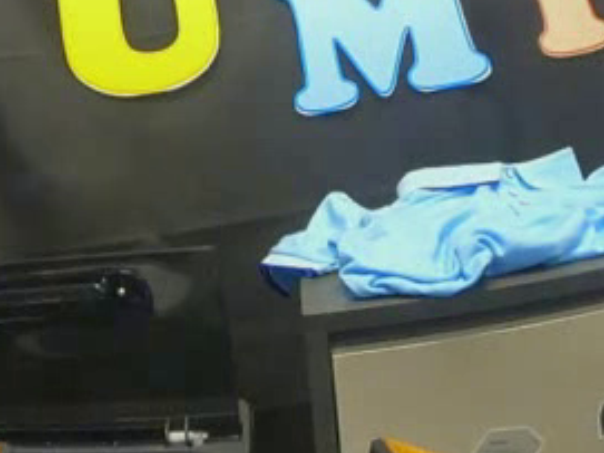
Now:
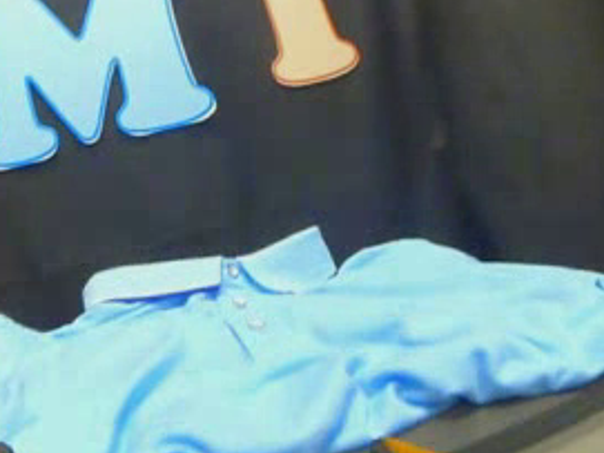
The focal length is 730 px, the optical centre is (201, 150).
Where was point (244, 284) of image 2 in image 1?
[516, 182]
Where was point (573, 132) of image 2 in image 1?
out of view
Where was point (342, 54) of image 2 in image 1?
[599, 31]
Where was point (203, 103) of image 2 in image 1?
[481, 67]
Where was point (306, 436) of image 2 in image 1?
[557, 240]
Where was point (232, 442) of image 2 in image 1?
[512, 240]
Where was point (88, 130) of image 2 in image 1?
[384, 85]
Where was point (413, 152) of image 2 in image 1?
out of view
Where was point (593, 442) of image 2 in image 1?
out of view
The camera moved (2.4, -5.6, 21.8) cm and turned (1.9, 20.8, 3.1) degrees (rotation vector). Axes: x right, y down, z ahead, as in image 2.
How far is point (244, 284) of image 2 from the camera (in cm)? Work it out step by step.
Match in image 1: (516, 182)
Lens distortion: too large to triangulate
Estimated depth ≈ 49.4 cm
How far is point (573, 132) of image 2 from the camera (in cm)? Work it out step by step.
Match in image 1: out of view, so can't triangulate
Estimated depth ≈ 102.5 cm
